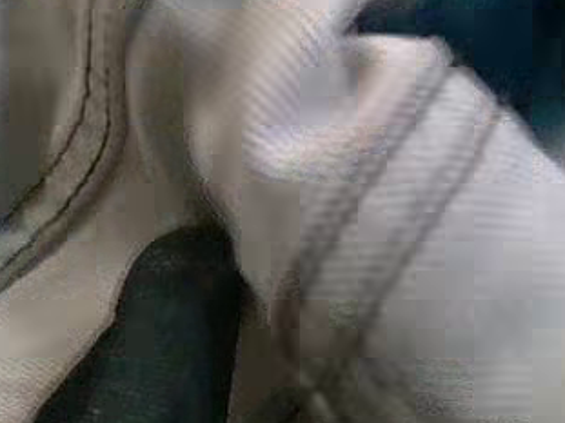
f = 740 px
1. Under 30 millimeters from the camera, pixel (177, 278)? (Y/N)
N
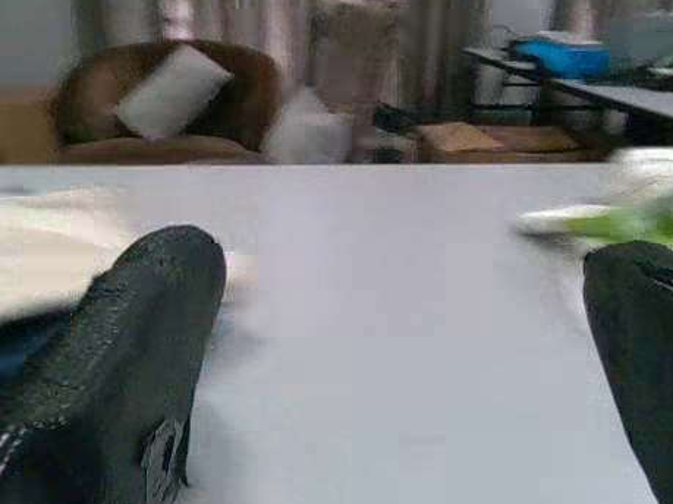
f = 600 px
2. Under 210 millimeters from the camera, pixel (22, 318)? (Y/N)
N
